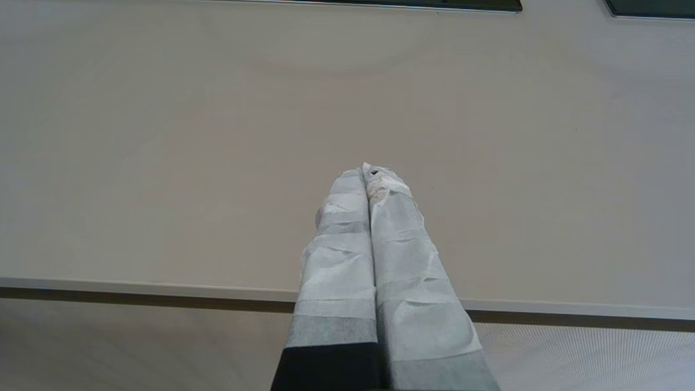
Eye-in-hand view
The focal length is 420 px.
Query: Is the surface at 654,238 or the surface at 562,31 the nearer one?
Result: the surface at 654,238
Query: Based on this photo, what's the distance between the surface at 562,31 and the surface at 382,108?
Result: 0.189 m
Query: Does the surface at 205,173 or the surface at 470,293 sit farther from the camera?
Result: the surface at 205,173
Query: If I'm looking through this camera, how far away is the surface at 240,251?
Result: 0.233 m
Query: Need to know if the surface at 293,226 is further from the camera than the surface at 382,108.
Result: no
